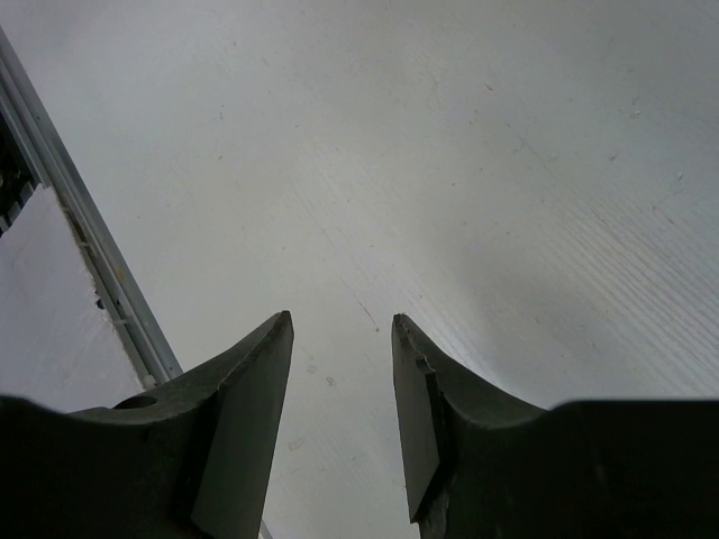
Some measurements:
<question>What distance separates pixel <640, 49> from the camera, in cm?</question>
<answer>Its depth is about 21.6 centimeters.</answer>
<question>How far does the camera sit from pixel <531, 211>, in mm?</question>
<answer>The depth is 236 millimeters.</answer>
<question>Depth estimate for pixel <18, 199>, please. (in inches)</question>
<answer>Approximately 18.8 inches.</answer>
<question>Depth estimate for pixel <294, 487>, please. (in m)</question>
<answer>It's about 0.295 meters away.</answer>
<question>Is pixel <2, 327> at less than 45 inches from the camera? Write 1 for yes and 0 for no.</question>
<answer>1</answer>
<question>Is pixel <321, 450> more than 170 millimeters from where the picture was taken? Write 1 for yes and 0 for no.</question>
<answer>1</answer>
